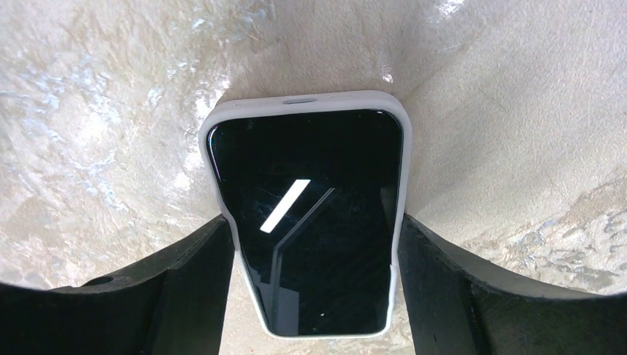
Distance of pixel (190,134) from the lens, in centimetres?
11.7

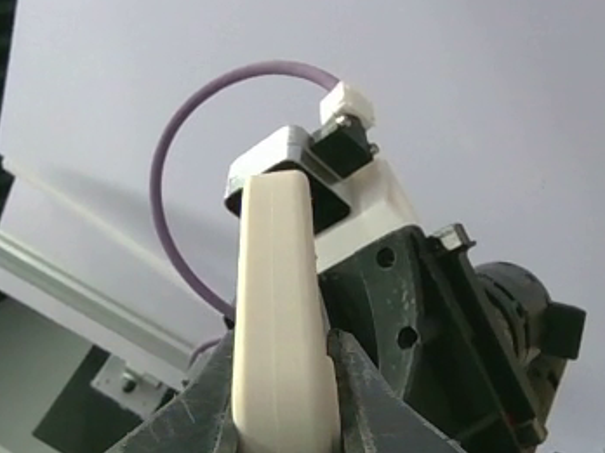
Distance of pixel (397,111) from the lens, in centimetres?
84.0

